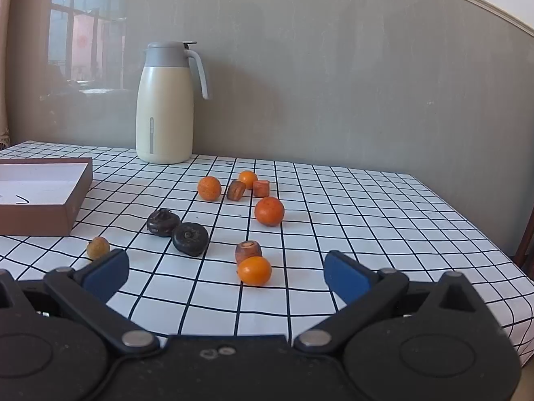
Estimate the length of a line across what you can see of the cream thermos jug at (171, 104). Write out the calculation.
Physical span: about 27.6 cm
Edges: (170, 164), (174, 41)
Apparent span = sqrt((174 - 170)^2 + (164 - 41)^2) = 123 px
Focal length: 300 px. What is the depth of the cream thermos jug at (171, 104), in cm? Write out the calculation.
Distance = focal length * physical span / apparent span = 300 * 27.6 / 123 = 67.3 cm
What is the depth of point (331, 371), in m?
0.047
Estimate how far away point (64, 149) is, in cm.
74.3
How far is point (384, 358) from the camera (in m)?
0.046
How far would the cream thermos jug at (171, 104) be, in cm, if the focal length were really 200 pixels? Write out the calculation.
Distance = focal length * physical span / apparent span = 200 * 27.6 / 123 = 44.9 cm
